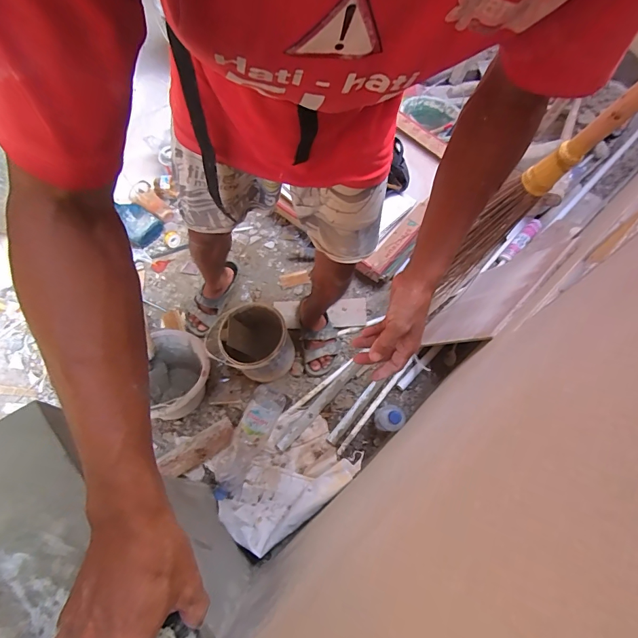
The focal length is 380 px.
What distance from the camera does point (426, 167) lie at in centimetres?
121.8

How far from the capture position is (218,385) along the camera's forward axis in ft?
3.576

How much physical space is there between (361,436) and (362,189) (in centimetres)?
71.2

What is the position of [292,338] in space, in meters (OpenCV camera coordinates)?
(-0.079, 0.059, 1.151)

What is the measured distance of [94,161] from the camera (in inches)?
9.59

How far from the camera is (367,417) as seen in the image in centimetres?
106.4

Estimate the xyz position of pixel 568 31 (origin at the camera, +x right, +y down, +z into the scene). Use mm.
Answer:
(194, -223, 295)

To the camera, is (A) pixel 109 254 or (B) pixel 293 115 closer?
(A) pixel 109 254

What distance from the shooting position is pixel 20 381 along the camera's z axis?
45.09 inches

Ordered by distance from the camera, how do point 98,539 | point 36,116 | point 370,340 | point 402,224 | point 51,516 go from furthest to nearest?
point 402,224 > point 370,340 > point 51,516 > point 98,539 > point 36,116

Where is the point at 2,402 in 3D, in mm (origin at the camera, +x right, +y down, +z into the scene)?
(-924, 245, 1110)

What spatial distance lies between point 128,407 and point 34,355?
3.876ft

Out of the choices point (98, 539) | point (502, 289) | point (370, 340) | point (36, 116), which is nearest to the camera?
point (36, 116)

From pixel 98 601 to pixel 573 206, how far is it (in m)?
1.659

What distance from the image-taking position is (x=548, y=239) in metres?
1.317

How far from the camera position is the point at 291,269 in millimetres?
1282

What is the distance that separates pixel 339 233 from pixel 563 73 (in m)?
0.399

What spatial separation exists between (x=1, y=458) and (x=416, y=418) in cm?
76.1

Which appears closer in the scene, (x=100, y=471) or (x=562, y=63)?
(x=100, y=471)

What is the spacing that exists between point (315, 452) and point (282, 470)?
102 millimetres

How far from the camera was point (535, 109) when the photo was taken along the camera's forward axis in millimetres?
386

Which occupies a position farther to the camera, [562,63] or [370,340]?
[370,340]

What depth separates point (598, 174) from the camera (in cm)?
140.5
